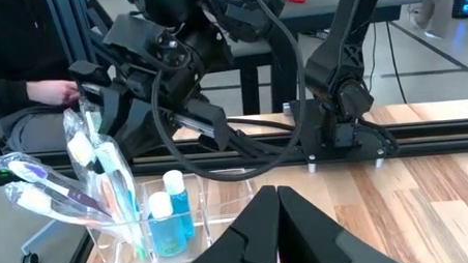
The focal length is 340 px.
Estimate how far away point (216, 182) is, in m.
0.53
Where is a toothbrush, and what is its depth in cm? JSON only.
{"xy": [31, 172], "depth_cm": 29.7}
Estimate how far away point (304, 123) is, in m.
0.59
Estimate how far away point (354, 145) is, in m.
0.54
